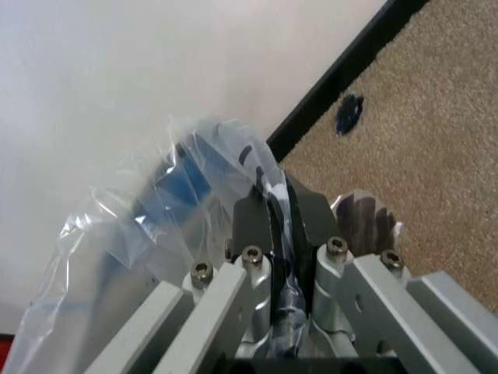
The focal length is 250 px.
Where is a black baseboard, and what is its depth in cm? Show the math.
Position in the image: (387, 22)
Endpoints: (333, 63), (352, 80)
Size in pixels = sqrt((352 - 333)**2 + (80 - 63)**2) = 25 px
Actual size ~ 4.3 cm
Distance = focal length * actual size / size in pixels = 250 * 4.3 / 25 = 43.0 cm
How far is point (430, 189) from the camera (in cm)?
32.2
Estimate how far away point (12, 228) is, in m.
0.490
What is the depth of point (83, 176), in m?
0.455
